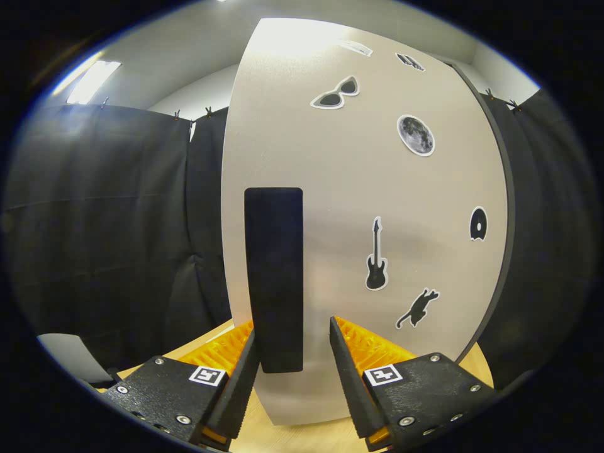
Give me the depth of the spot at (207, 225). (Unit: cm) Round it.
90 centimetres
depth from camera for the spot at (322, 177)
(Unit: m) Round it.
0.15 metres
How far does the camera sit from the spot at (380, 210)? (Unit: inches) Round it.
6 inches
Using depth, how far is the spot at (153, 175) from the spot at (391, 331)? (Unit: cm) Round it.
111 centimetres
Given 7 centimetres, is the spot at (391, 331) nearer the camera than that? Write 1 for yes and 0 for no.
0
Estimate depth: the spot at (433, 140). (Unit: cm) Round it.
15 centimetres
